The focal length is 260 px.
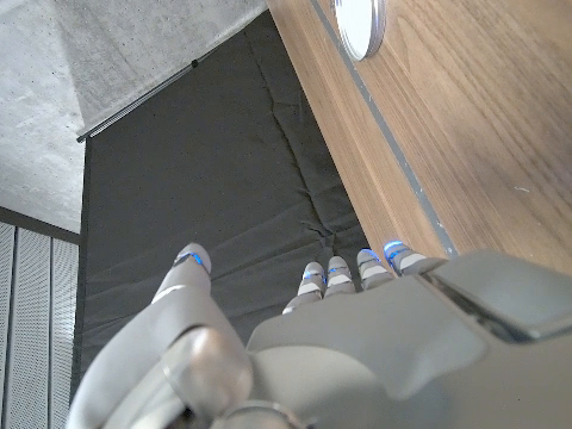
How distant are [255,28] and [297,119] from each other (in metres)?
0.412

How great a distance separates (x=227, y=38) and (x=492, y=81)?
102.5 centimetres

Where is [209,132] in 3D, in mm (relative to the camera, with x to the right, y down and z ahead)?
(-254, -244, 855)

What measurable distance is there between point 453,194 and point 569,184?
0.085m

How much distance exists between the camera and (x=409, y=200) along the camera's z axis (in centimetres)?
29.6

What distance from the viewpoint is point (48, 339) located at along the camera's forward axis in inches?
48.54

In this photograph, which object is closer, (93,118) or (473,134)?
(473,134)

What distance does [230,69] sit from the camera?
917mm

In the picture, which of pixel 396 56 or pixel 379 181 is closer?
pixel 396 56

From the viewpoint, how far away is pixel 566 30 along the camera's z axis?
4.62 inches

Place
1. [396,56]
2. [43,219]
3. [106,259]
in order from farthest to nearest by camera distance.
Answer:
1. [43,219]
2. [106,259]
3. [396,56]

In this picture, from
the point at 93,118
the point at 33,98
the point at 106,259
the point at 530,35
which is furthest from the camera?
the point at 93,118

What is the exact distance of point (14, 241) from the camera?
1.257 metres

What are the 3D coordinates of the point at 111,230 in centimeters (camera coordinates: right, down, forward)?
(-58.4, 5.0, 83.1)

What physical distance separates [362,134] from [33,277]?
5.753ft

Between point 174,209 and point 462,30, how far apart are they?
2.549ft

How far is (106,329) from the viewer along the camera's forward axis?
0.694 metres

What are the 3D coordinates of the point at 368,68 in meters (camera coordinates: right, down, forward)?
(0.085, -0.140, 0.293)

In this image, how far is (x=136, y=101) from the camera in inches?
40.63

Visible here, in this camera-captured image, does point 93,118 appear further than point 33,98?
Yes

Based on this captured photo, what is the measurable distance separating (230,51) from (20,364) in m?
1.557

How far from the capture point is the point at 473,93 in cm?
17.0

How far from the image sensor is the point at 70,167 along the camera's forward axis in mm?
1185
